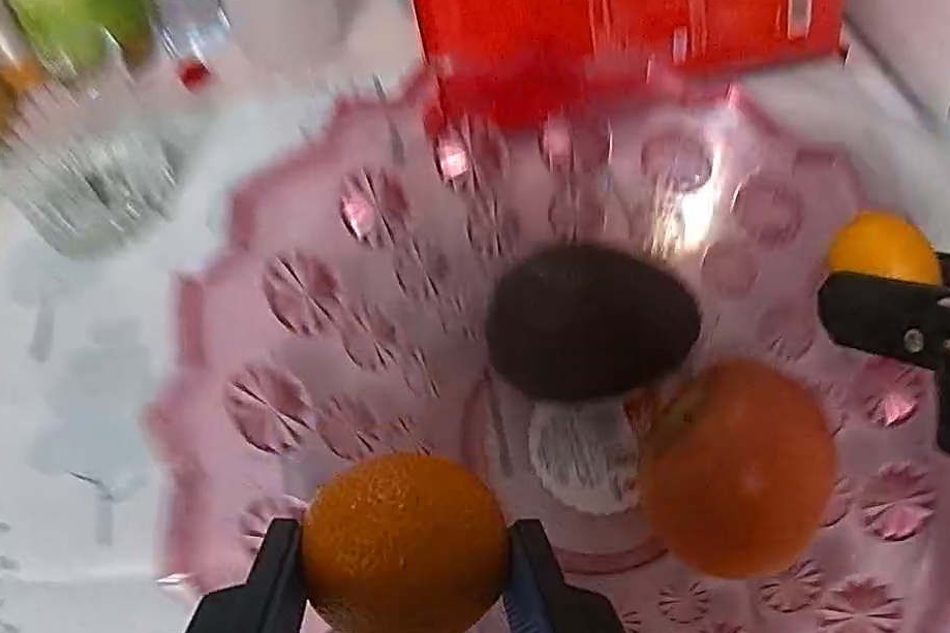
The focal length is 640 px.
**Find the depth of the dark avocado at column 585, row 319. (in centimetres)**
approx. 19.3 centimetres

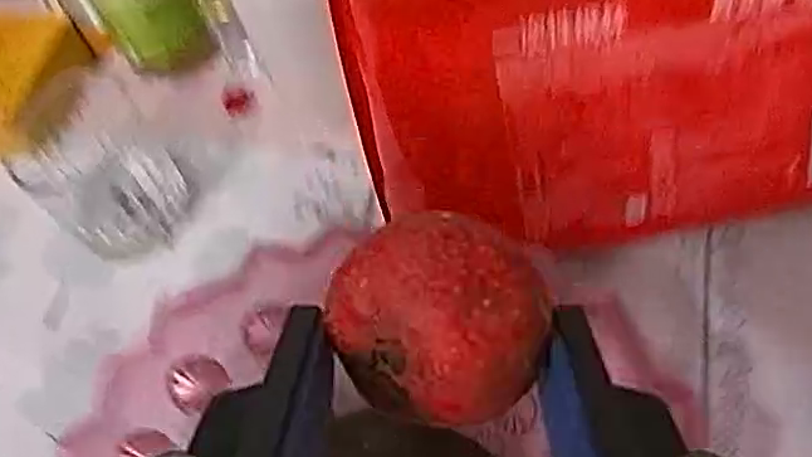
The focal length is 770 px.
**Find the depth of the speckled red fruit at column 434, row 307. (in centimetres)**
approx. 10.4 centimetres

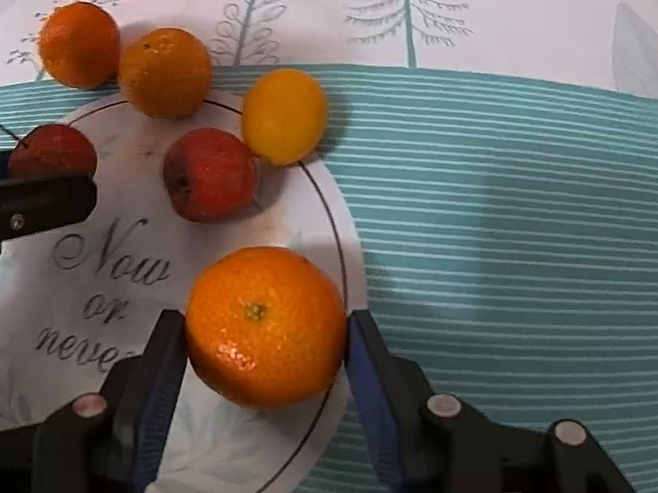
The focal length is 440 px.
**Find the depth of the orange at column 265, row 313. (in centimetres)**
approx. 10.3 centimetres

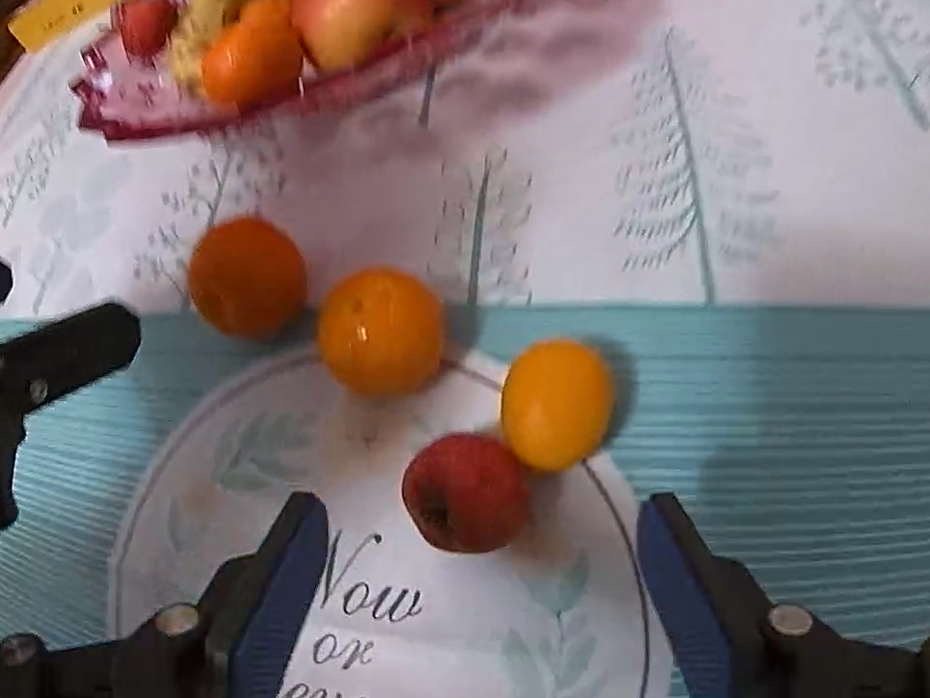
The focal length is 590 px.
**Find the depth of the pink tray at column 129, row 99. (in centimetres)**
approx. 22.9 centimetres

